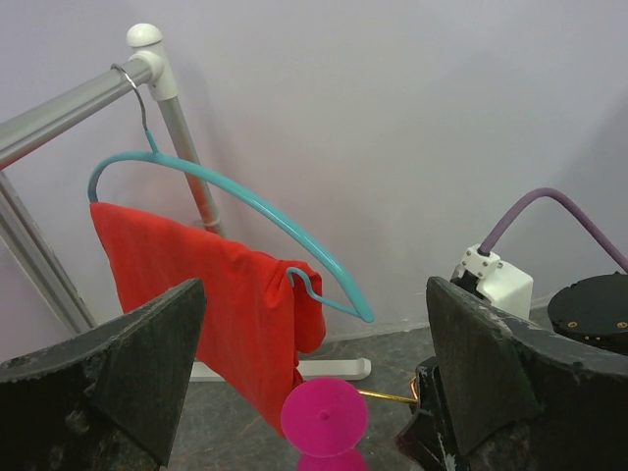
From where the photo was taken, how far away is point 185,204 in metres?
0.560

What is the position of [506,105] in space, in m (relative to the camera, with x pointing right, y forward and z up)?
(0.258, 0.525, 0.179)

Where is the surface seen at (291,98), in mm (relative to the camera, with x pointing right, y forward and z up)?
(-36, 487, 173)

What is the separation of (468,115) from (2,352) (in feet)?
2.287

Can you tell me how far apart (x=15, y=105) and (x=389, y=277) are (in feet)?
1.921

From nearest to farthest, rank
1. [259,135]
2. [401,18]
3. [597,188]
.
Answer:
[401,18] < [259,135] < [597,188]

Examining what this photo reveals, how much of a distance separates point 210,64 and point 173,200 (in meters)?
0.201

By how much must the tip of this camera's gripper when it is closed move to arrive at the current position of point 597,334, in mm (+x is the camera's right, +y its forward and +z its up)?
(141, 41, -31)

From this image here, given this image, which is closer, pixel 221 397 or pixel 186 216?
pixel 186 216

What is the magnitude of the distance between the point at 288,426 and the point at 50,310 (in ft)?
1.573

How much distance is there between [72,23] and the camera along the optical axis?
41.9 centimetres

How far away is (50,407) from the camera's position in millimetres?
63

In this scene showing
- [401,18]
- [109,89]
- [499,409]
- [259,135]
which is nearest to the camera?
[499,409]

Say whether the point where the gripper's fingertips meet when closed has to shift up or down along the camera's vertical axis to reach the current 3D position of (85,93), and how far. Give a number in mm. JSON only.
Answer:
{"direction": "up", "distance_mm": 118}

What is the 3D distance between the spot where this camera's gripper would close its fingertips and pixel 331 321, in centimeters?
59.5

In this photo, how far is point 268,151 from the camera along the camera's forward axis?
1.719 ft

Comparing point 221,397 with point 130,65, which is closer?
point 130,65

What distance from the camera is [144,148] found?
0.508 m

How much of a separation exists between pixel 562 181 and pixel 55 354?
0.703 m

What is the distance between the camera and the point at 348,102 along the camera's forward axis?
496 mm

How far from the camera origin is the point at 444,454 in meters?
0.274

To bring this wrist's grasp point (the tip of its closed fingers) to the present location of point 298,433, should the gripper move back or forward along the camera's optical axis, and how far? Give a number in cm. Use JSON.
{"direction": "forward", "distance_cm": 17.0}

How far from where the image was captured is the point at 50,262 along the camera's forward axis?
57.3 centimetres

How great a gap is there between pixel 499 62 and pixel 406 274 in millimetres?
356

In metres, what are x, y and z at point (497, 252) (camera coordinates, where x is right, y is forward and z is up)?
(0.316, 0.678, -0.032)

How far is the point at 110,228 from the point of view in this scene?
0.443 metres

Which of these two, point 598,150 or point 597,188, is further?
point 597,188
